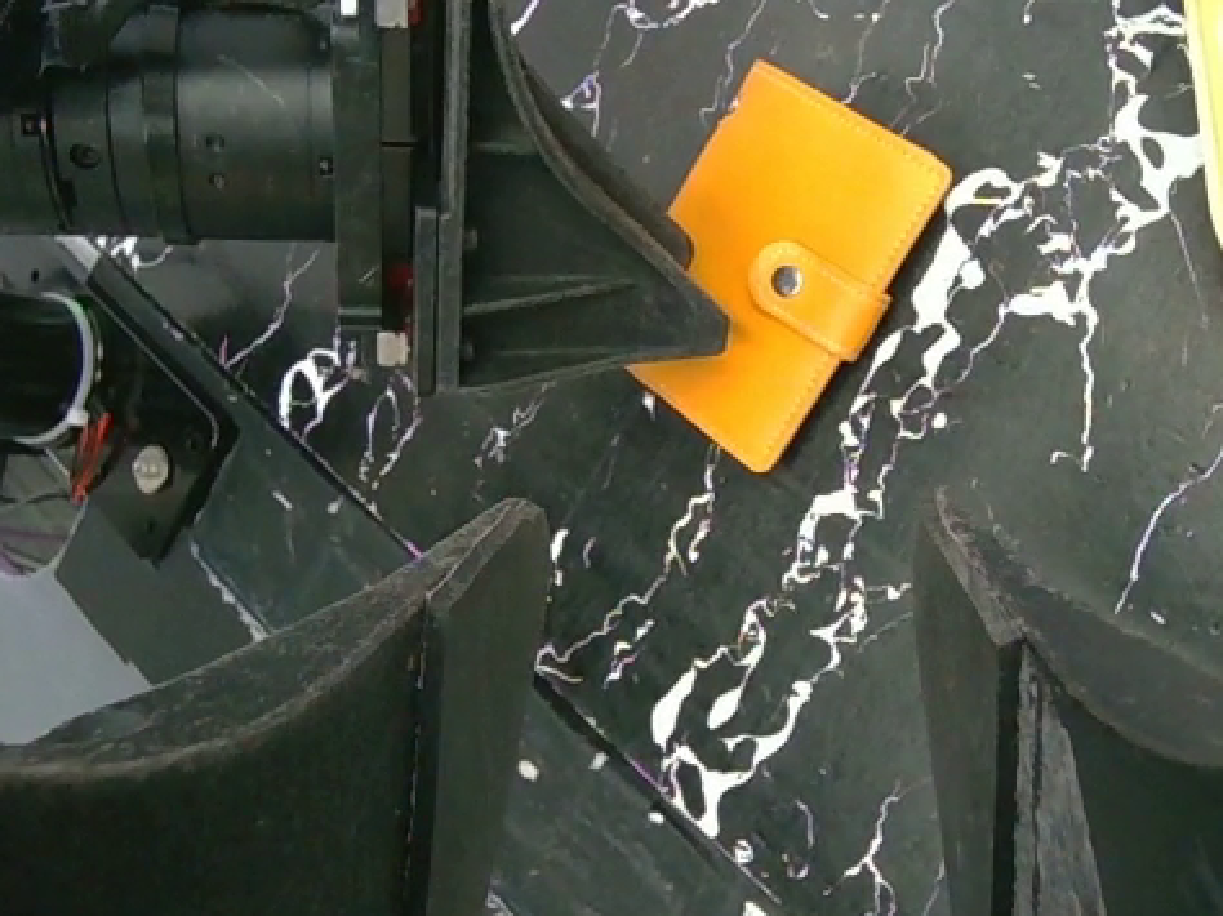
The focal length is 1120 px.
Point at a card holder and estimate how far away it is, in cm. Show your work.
Pixel: (814, 194)
Edge pixels: (689, 419), (858, 118)
Size in the image = √((858 - 689)² + (419 - 118)²) = 345 px
True size ≈ 10.2 cm
Distance = focal length × true size / size in the image = 1120 × 10.2 / 345 = 33.1 cm
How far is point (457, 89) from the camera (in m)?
0.234
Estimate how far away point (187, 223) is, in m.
0.255
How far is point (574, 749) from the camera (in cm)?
36.7
